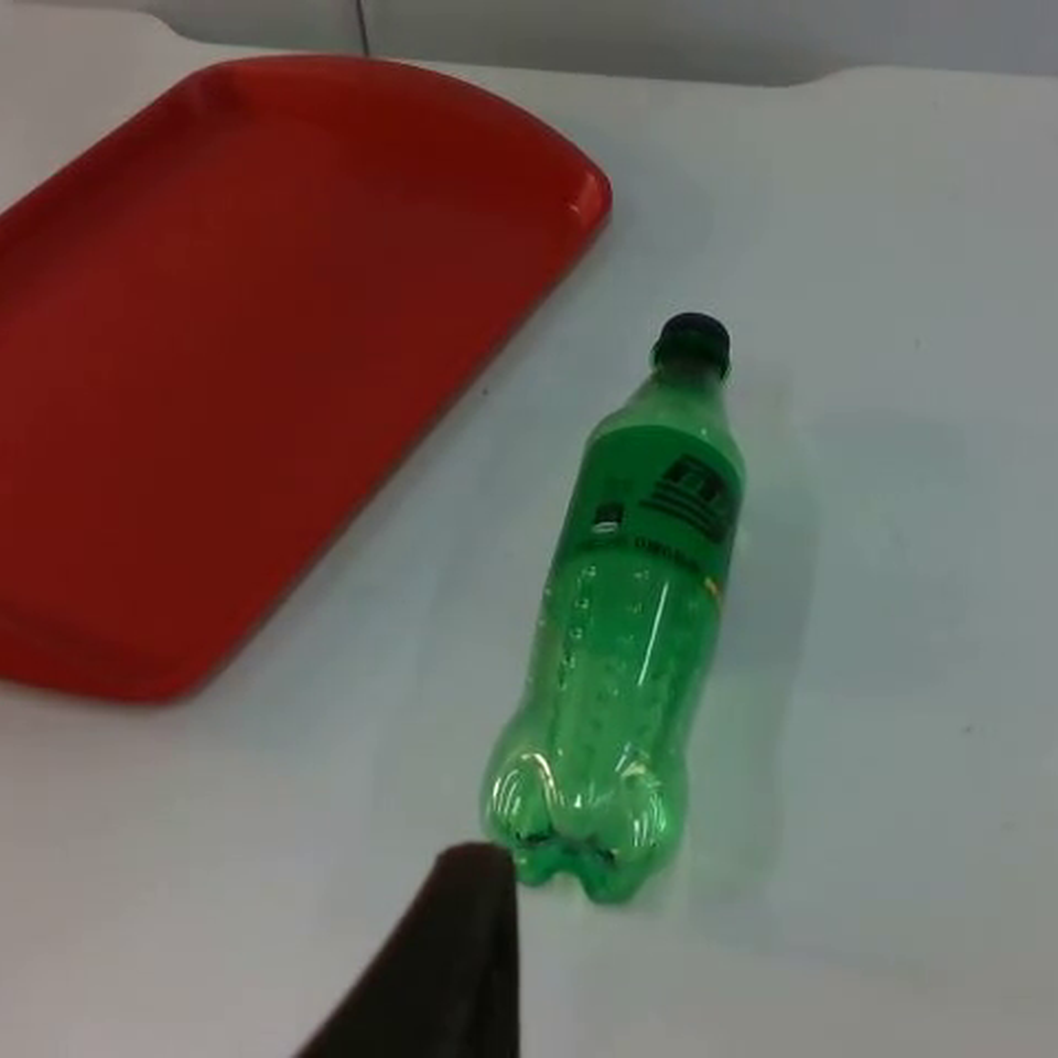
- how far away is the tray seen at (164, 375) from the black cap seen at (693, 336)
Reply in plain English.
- They're about 0.232 meters apart.
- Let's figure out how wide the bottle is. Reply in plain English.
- About 0.058 meters.
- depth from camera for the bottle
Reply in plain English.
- It's 0.400 meters away.
